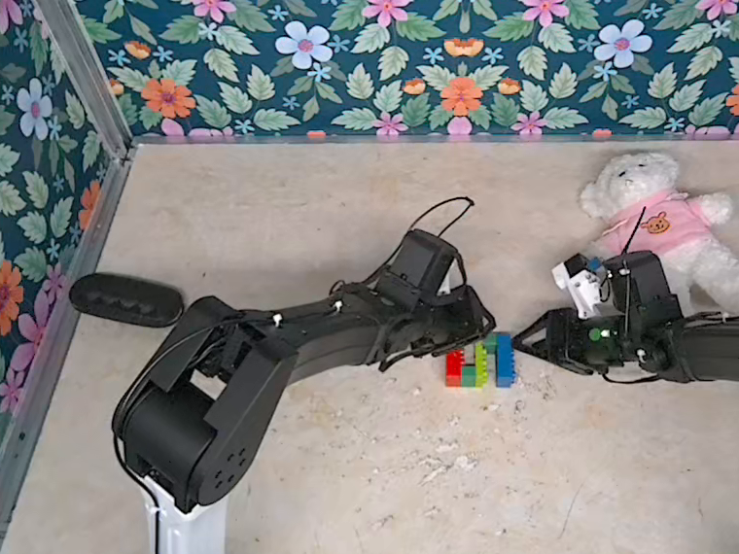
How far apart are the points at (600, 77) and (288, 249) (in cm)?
57.3
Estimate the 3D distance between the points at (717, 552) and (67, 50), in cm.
111.8
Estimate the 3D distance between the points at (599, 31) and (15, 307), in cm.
93.6
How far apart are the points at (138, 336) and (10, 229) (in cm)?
22.7
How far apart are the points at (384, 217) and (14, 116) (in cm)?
54.0
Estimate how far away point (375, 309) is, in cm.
70.8
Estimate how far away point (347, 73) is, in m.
1.158
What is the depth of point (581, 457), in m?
0.888
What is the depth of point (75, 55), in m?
1.095
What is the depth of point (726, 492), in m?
0.856
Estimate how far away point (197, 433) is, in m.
0.503
